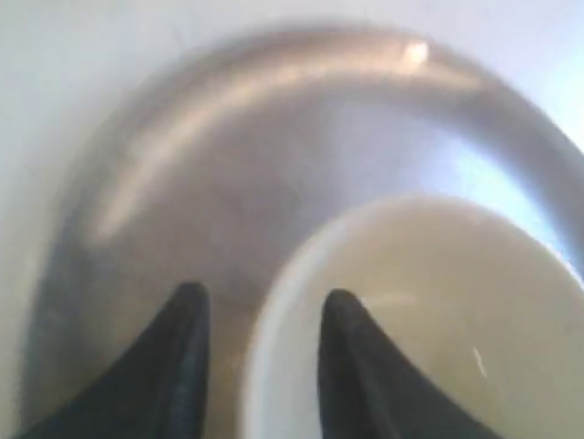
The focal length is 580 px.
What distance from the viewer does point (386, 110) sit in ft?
0.722

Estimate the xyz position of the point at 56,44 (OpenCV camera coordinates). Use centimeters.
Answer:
(-7.8, -5.8, 18.8)

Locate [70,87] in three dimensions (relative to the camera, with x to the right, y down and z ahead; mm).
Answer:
(-72, -43, 186)

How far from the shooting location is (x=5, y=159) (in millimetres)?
175

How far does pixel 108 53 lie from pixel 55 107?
2.7 centimetres

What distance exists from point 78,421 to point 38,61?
0.148m

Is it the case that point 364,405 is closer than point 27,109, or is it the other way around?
point 364,405

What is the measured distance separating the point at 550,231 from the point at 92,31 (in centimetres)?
18.4

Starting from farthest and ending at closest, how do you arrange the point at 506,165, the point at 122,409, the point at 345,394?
the point at 506,165 > the point at 345,394 > the point at 122,409

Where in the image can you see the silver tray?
(245, 120)

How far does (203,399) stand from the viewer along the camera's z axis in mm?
111

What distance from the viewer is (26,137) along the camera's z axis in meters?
0.178

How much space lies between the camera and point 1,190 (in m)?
0.172

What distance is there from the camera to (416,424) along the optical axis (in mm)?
76

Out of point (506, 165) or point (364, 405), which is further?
point (506, 165)

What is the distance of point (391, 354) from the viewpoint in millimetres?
94

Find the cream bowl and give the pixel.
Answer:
(482, 310)

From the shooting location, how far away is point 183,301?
0.350 ft

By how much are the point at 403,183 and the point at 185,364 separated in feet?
0.467
